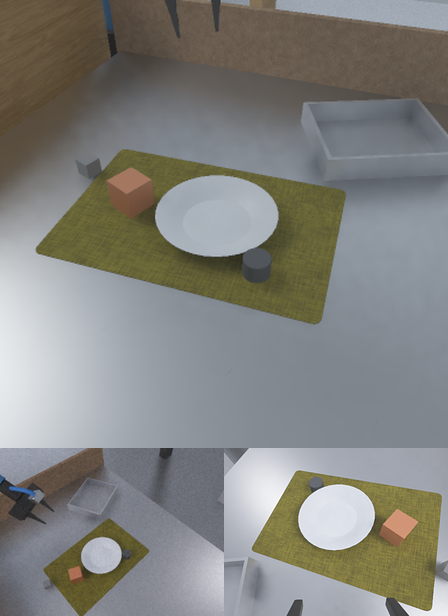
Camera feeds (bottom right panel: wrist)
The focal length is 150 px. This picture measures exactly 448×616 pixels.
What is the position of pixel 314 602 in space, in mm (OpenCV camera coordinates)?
(-43, 139, 282)

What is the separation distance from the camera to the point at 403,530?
0.916 ft

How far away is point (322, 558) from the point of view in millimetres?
318

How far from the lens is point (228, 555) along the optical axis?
346mm

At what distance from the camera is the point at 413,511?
348 millimetres

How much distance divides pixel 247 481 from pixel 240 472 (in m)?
0.052

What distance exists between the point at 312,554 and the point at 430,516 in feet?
0.916

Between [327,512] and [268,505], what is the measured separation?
0.562ft

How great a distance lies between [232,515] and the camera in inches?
15.71

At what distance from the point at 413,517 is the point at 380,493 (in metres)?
0.100

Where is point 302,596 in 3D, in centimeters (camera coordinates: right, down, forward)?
(-6.8, 13.1, 28.9)

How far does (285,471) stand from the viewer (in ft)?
1.497

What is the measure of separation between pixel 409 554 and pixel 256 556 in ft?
1.121

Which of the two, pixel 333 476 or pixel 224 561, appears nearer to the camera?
pixel 224 561

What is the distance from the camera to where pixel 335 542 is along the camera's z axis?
32.1 centimetres

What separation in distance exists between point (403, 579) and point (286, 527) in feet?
0.939

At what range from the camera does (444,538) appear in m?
0.314

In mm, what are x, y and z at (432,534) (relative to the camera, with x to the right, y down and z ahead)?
(208, 5, 319)

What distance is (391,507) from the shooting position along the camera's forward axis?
35.9cm
